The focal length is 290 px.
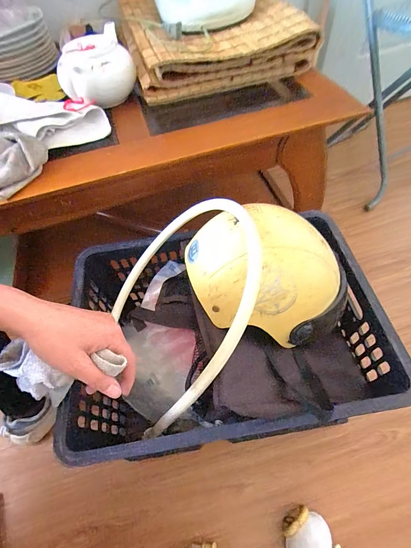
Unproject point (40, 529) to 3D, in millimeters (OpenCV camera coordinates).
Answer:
(-311, 482, 555)

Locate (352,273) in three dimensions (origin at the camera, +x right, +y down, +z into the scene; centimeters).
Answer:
(24.9, -0.2, 48.7)

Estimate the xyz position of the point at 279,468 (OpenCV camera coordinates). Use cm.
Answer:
(14.5, 38.2, 57.5)

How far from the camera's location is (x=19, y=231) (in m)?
0.541

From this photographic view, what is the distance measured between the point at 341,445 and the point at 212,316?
430 millimetres

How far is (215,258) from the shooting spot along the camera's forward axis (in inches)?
15.83

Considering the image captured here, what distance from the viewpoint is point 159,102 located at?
57.3 cm

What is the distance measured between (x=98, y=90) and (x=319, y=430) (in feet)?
2.674

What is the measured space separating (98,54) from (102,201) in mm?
266

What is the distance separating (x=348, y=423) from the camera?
599 millimetres

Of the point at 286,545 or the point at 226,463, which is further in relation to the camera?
the point at 226,463

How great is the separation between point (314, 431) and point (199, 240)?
472mm

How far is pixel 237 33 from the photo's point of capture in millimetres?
595

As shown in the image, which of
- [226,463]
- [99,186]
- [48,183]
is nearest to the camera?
[48,183]

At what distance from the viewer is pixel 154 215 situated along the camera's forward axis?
60.9cm

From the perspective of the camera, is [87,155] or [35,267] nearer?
[87,155]

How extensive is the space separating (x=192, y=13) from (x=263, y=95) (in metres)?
0.261

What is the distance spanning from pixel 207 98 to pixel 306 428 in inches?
28.38

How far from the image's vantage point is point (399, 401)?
0.377m

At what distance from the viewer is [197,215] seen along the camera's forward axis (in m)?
0.487

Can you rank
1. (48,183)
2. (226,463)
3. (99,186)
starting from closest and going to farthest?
(48,183) → (99,186) → (226,463)

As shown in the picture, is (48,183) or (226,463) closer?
(48,183)

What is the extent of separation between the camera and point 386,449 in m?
0.579
